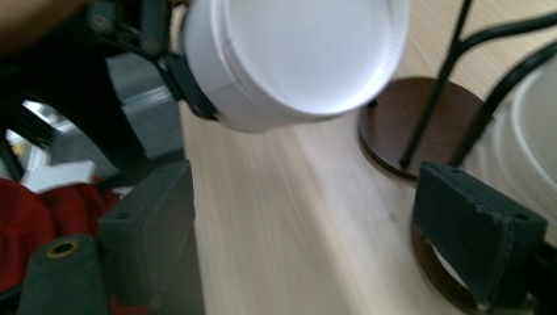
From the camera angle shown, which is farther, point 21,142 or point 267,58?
point 21,142

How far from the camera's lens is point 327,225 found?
0.719ft

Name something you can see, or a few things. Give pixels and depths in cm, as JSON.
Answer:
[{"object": "held cup", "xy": [296, 59], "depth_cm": 9.3}]

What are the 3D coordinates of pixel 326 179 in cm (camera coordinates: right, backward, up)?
(4.1, -24.0, -1.9)

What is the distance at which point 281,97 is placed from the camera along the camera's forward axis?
0.092 metres

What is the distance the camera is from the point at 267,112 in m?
0.104

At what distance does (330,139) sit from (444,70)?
0.417 ft

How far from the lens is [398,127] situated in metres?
0.240

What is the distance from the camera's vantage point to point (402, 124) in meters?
0.241

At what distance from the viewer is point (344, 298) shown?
0.191 metres

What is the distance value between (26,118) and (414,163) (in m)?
1.666

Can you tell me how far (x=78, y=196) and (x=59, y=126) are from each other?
1.365 m

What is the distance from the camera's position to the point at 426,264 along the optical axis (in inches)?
7.26

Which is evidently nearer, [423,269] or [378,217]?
[423,269]

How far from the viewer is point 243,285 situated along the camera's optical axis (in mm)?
207

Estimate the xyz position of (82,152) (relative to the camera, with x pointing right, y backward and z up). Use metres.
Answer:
(-0.873, -1.264, 0.018)

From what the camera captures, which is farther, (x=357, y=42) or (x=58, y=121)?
(x=58, y=121)

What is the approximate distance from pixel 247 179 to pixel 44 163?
4.891ft
